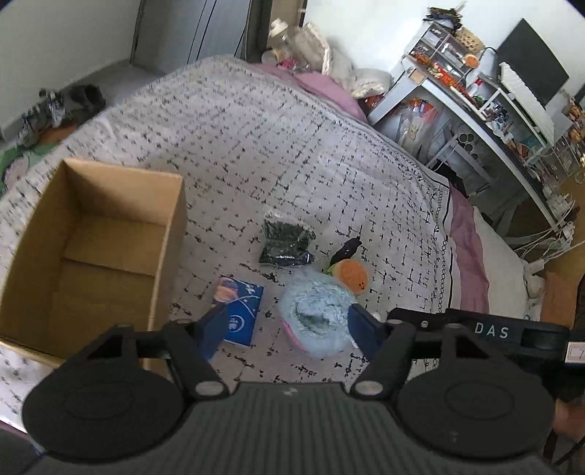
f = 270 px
Point to a fluffy pale-blue plush, then give the depth in centimeters. If something is missing from the image, reply "not visible". column 316, row 318, 26.2 centimetres
Find the patterned bedspread. Give the pixel, then the depth in centimeters. If something is missing from the image, reply "not visible". column 293, row 146, 51.0 centimetres
Estimate the distance from the camera to the point at column 177, row 244. Use centimeters. 27.1
How far away does the open cardboard box located at column 91, row 256 sit from the point where this was shot? Use centimeters. If something is missing from the image, reply "not visible". 25.8
